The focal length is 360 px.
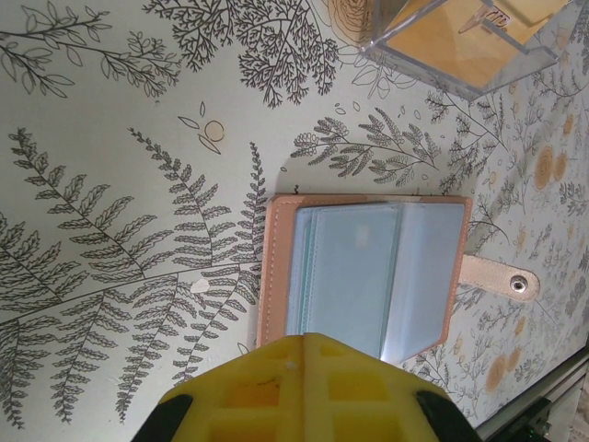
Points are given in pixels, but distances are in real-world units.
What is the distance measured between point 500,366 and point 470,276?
6.65 inches

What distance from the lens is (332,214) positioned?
156mm

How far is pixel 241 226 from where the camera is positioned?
0.468ft

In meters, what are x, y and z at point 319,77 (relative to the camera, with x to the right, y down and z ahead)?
(0.009, -0.061, 0.151)

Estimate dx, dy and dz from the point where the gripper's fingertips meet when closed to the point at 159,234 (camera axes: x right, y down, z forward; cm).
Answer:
(-4.9, -3.0, 3.0)

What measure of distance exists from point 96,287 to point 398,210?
0.137m

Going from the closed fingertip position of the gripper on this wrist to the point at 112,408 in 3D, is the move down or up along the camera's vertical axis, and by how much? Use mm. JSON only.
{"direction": "down", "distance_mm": 32}

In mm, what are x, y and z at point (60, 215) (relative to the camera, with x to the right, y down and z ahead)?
(-70, -2, 105)

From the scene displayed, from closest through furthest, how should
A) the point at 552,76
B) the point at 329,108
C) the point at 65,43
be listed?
the point at 65,43, the point at 329,108, the point at 552,76

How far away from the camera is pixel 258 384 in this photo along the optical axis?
0.237 ft

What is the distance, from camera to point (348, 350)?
0.263 feet

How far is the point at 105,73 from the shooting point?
0.104m

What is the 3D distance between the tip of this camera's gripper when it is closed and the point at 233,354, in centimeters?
7.0

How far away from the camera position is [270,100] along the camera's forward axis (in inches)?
5.47

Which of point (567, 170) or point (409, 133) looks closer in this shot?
point (409, 133)

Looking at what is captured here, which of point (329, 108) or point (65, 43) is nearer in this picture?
point (65, 43)

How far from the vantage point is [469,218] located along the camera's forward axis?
255mm

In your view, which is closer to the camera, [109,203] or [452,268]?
[109,203]

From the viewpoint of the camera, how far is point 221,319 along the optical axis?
0.146m

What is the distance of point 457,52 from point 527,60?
0.148 ft

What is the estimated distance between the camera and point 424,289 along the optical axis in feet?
0.709

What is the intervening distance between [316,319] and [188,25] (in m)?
0.126

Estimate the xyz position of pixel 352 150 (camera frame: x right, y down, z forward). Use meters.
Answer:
(0.026, -0.034, 0.171)

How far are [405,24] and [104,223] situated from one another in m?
0.140

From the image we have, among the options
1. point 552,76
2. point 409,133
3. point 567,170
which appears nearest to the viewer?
point 409,133

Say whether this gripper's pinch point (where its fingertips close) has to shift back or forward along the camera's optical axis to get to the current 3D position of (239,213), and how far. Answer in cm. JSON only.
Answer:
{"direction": "forward", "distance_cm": 4.7}

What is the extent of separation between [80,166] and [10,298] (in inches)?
1.67
